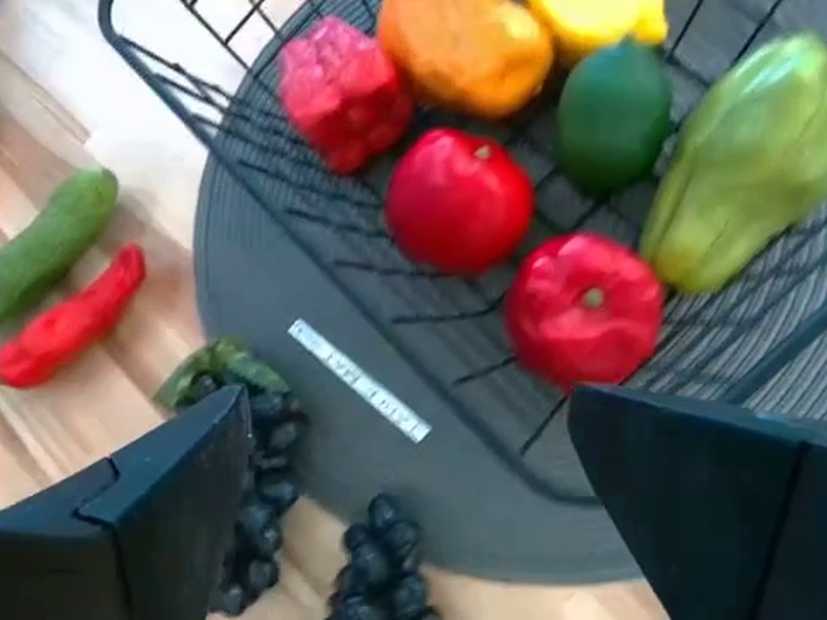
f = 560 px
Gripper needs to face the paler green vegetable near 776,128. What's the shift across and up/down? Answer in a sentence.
To aim the arm at the paler green vegetable near 776,128, jog it 14.3 cm right and 4.8 cm up.

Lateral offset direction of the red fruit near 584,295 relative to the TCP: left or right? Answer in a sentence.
With the gripper as reference, the red fruit near 584,295 sits to the right.

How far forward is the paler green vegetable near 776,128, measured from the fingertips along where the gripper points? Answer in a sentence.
Along the gripper's pointing direction, the paler green vegetable near 776,128 lies ahead of the fingertips by 12.0 cm.

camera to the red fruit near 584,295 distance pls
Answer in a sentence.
The photo places the red fruit near 584,295 at a depth of 22.4 cm.

